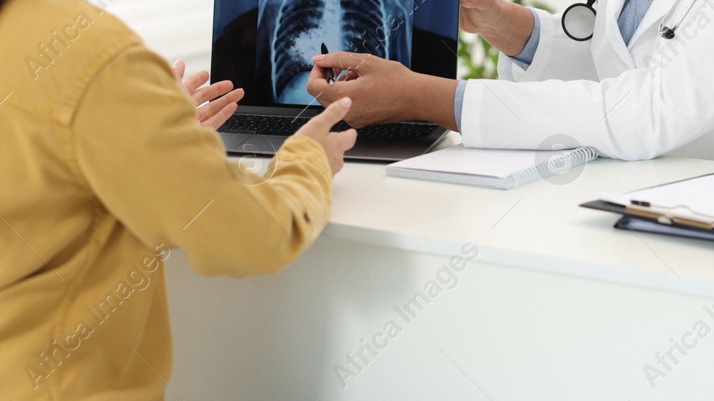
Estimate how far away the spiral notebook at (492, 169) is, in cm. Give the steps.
Edges: (388, 165), (571, 168)
Physical span ≈ 21.1 cm
Apparent span = sqrt((571 - 388)^2 + (168 - 165)^2) = 183 px
Focal length ≈ 3040 px
Distance = focal length * physical span / apparent span = 3040 * 21.1 / 183 = 350.5 cm
